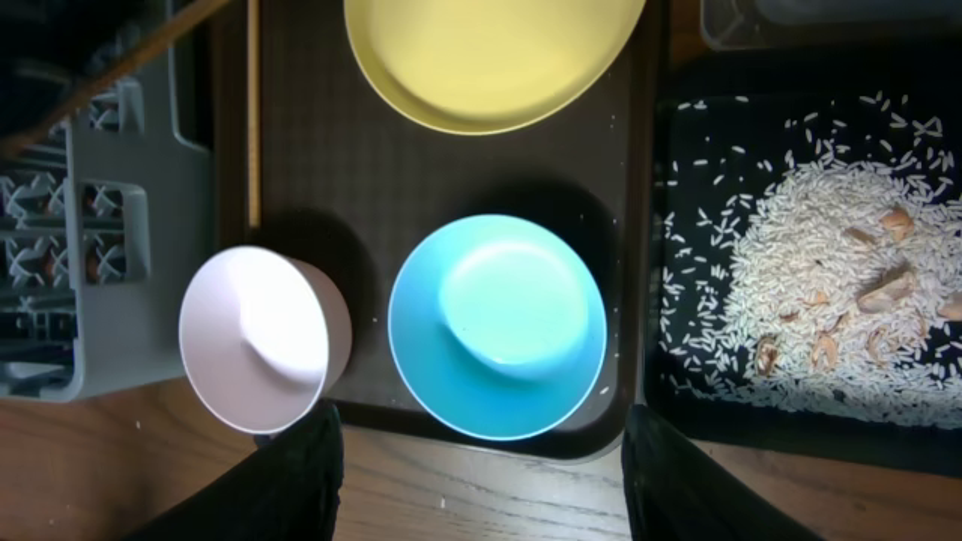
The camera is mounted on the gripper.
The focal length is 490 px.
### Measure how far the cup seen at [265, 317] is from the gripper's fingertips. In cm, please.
30.6 centimetres

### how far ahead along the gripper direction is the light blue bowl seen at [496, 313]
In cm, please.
19.0 centimetres

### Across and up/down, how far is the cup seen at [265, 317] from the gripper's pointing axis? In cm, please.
Left: 15.7 centimetres / down: 11.1 centimetres

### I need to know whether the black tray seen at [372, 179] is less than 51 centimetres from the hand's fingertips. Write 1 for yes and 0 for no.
1

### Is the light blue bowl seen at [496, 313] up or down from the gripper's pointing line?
Down

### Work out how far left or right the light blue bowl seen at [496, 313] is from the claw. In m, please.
Right: 0.011 metres

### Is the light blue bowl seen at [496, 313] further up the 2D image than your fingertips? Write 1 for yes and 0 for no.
1

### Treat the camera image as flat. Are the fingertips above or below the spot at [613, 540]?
Above

